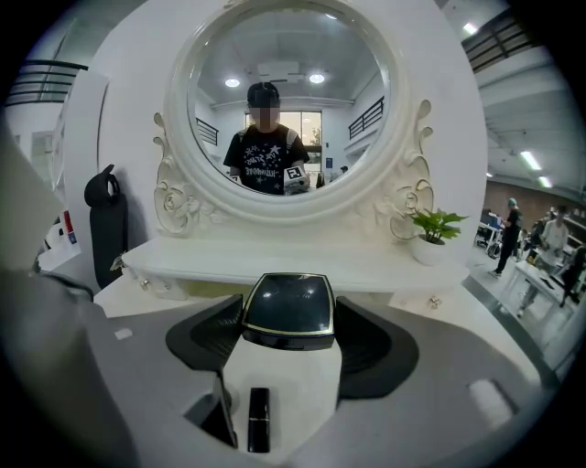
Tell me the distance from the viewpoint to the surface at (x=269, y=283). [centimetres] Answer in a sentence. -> The surface at (x=269, y=283) lies at roughly 11.4 centimetres from the camera.
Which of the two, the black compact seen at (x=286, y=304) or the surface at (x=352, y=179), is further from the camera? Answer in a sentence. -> Ranking the black compact seen at (x=286, y=304) and the surface at (x=352, y=179) by depth, the farther comes out as the surface at (x=352, y=179).
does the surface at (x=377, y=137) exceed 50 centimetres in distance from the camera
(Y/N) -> N
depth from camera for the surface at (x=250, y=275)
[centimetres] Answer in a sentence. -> The estimated depth of the surface at (x=250, y=275) from the camera is 18.6 centimetres.
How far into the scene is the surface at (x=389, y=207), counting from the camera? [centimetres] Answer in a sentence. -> The camera is separated from the surface at (x=389, y=207) by 23.4 centimetres.
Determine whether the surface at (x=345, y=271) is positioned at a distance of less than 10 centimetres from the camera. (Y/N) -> N
